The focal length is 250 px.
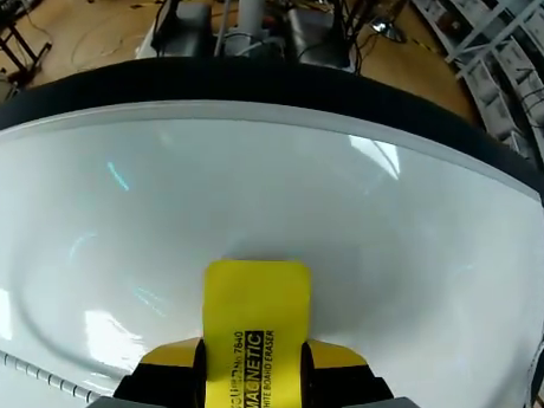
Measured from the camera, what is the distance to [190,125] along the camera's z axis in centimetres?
15.0

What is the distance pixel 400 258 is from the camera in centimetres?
14.9

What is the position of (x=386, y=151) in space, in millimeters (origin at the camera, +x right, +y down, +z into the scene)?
(84, -40, 169)

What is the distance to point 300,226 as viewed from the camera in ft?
0.471

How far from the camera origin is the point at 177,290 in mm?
123

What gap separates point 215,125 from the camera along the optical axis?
0.499 ft

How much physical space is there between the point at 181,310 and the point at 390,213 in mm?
145

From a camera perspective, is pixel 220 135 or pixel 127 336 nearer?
pixel 127 336

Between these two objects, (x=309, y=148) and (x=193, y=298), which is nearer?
(x=193, y=298)

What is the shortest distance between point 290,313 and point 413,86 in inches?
66.79

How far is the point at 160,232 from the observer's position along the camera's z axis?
0.130 m

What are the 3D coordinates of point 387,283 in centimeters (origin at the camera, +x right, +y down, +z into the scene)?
(7.6, 4.9, 14.4)

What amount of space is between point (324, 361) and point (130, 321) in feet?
0.351

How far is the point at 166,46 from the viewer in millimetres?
694

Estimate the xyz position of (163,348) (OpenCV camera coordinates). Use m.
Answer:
(-0.042, 0.055, 0.078)

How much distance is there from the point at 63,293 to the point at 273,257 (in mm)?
137

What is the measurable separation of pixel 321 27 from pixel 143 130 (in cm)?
99.3

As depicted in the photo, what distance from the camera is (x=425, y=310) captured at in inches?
5.65

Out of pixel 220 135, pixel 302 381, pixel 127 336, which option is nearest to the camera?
pixel 302 381

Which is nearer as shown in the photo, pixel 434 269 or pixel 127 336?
pixel 127 336

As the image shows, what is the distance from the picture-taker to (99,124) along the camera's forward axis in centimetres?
14.1

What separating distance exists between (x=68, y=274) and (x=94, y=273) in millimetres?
22

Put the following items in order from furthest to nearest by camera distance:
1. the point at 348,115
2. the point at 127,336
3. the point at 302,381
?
1. the point at 348,115
2. the point at 127,336
3. the point at 302,381
